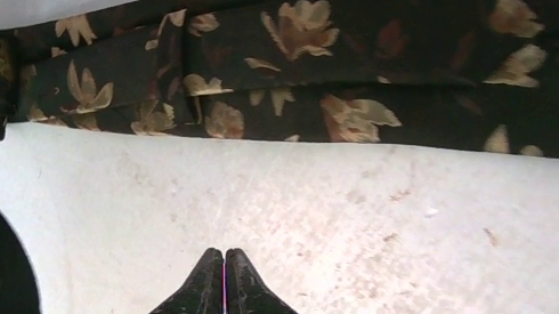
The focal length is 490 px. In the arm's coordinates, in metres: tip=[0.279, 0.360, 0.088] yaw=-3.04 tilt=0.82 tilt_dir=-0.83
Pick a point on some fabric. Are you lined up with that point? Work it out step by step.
Fabric: pixel (503, 39)
Going straight down, the gripper lands at: (323, 201)
Gap right in the picture ≈ 0.063 m
Gap up in the picture ≈ 0.064 m
Picture right, in the arm's axes = (cos(yaw), sin(yaw)) = (cos(-3.04), sin(-3.04)) = (-0.995, -0.101)
Picture up, in the arm's axes = (-sin(yaw), cos(yaw)) = (0.101, -0.995)
Move = gap right × picture right + gap up × picture up = 0.063 × (-0.995, -0.101) + 0.064 × (0.101, -0.995) = (-0.056, -0.070) m
Target = tip + move = (0.279, 0.360) + (-0.056, -0.070) = (0.223, 0.290) m
Distance to move = √((-0.056)² + (-0.070)²) = 0.090 m
Lined up (within 0.02 m)? 0.090 ≥ 0.02, so no
